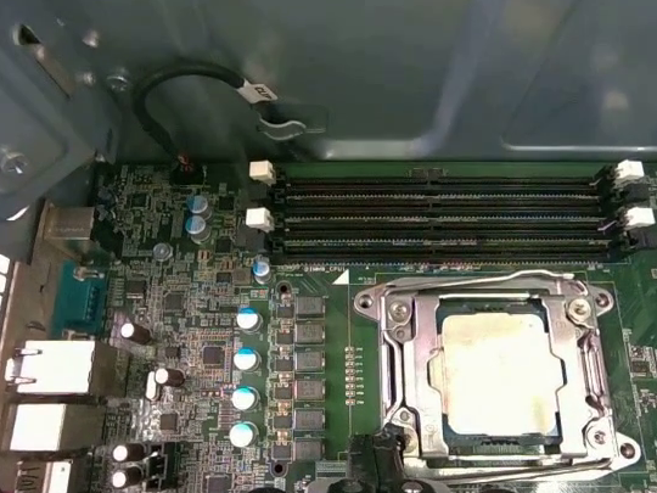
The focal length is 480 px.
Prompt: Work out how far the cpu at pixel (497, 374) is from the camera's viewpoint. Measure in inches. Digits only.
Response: 6.8

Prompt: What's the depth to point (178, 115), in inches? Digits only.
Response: 7.1

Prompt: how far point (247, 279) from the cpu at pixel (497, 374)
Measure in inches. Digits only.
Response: 4.0

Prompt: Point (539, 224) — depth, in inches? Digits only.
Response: 7.8

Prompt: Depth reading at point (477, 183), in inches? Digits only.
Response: 8.1

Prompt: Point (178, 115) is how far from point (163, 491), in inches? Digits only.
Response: 5.3

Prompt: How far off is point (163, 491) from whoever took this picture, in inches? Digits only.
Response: 6.6

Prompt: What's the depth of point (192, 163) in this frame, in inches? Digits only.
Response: 8.0

